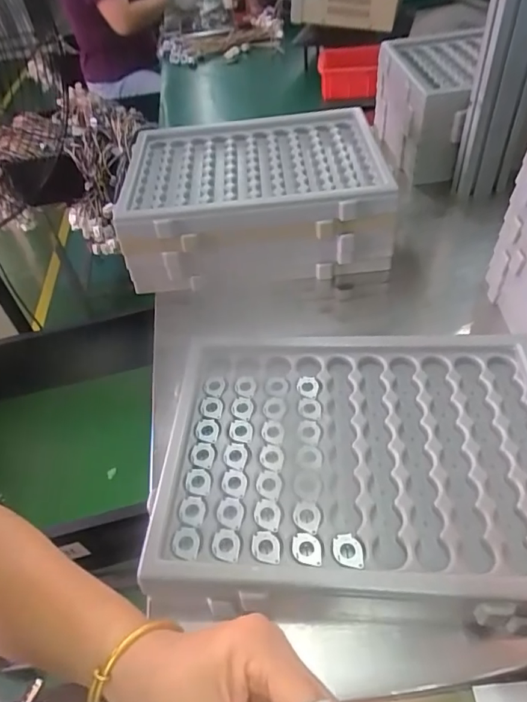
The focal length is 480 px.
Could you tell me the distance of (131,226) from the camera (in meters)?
0.67

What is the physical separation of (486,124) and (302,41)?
1.18 m

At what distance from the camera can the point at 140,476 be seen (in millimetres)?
1019

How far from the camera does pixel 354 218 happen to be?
67.2 cm

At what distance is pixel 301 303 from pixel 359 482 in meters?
0.38

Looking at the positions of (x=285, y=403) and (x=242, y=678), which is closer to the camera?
(x=242, y=678)

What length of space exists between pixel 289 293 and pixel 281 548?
0.44 m

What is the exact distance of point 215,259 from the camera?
0.71 meters

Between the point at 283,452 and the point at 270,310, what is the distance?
1.144ft

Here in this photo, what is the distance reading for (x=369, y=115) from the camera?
130.7cm

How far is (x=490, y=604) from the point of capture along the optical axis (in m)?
0.37

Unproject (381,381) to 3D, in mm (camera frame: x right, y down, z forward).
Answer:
(134, 35, 544)

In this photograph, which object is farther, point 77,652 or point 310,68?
point 310,68

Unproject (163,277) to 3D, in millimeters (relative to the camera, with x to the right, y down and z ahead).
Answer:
(-151, -112, 723)

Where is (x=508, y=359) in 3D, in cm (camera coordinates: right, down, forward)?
(28.0, 0.9, 54.4)

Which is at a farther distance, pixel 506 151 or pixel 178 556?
pixel 506 151

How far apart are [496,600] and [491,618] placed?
0.02 meters

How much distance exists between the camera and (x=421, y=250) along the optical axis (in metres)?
0.96

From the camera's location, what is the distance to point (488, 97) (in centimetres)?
78.3

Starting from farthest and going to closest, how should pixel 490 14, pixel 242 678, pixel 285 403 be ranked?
pixel 490 14
pixel 285 403
pixel 242 678

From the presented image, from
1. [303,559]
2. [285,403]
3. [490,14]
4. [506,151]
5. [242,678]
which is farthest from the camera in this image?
[506,151]

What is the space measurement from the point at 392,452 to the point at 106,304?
5.299 feet

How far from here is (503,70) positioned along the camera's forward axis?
751mm
